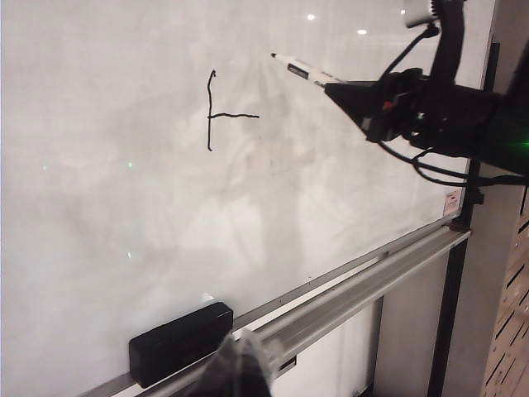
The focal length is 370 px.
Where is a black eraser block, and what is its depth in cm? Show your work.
Location: (171, 346)
Edge pixels: (130, 367), (232, 316)
Size in the image = √((232 - 130)² + (367 - 316)²) = 114 px
Actual size ≈ 12.7 cm
Depth = focal length × actual size / size in the image = 370 × 12.7 / 114 = 41.2 cm
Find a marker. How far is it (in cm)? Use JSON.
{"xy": [320, 78], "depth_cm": 39.0}
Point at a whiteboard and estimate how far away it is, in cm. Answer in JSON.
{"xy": [131, 223], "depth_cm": 37.4}
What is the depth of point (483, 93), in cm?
30.4
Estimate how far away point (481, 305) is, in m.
1.180
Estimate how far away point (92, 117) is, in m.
0.324
